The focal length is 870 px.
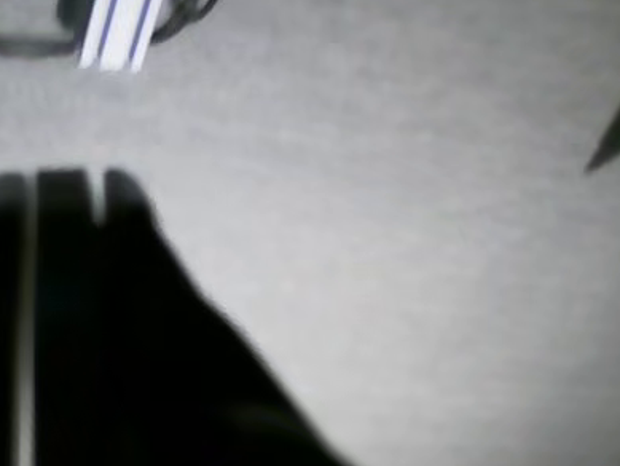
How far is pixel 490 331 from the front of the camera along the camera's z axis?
2.861ft

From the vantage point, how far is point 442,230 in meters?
0.763

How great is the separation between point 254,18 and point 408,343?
374 millimetres

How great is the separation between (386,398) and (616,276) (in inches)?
8.97

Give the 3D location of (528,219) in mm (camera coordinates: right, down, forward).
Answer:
(169, -8, 794)

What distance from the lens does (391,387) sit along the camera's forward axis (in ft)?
2.864

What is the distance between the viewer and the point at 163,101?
0.589 meters

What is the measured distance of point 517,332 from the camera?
89.0cm

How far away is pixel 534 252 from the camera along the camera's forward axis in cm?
82.4

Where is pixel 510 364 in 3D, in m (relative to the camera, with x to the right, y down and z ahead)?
(0.185, 0.131, 0.919)

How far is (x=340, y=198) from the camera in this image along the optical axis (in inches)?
27.56

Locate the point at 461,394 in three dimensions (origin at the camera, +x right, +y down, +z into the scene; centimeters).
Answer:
(14.3, 16.4, 92.6)

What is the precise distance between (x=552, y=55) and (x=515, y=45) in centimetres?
3.2

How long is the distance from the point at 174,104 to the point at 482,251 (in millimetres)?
324

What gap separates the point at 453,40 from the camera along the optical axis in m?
0.651

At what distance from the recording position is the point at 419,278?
790mm

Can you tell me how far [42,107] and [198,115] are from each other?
114mm
